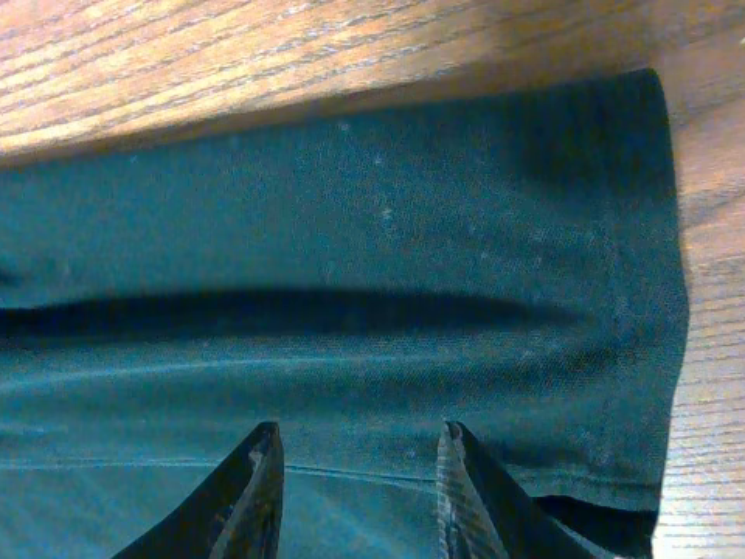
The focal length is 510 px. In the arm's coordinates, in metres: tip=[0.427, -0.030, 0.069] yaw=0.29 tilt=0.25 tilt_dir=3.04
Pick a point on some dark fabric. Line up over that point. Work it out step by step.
Dark fabric: at (363, 277)
Where the gripper would land: (415, 310)
Error right in the image ~ -0.017 m
Error up in the image ~ 0.009 m
Image right, in the arm's axes = (cos(yaw), sin(yaw)) = (cos(0.29), sin(0.29)) = (0.958, 0.286)
Image up, in the arm's axes = (-sin(yaw), cos(yaw)) = (-0.286, 0.958)
Move = error right * image right + error up * image up = -0.017 * (0.958, 0.286) + 0.009 * (-0.286, 0.958) = (-0.019, 0.004) m
Goal = tip + move = (0.427, -0.030) + (-0.019, 0.004) = (0.408, -0.026) m
Length of the move = sqrt((-0.019)**2 + 0.004**2) = 0.019 m
Already lined up (within 0.02 m)? 0.019 < 0.02, so yes
